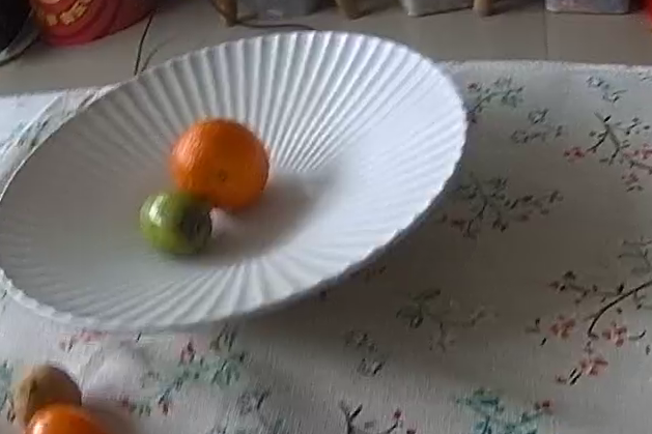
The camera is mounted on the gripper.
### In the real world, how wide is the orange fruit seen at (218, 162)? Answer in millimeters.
44 millimeters

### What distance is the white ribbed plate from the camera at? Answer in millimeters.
350 millimeters

